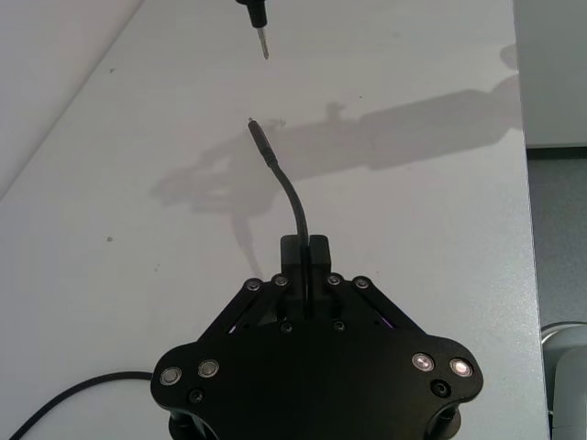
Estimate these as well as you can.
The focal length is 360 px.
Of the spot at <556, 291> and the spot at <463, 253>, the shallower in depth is the spot at <463, 253>.
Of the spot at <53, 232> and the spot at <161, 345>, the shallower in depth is the spot at <161, 345>.
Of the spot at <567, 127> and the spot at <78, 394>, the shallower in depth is the spot at <78, 394>.
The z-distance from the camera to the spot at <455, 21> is 33 centimeters.
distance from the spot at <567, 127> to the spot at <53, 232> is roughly 114 centimeters
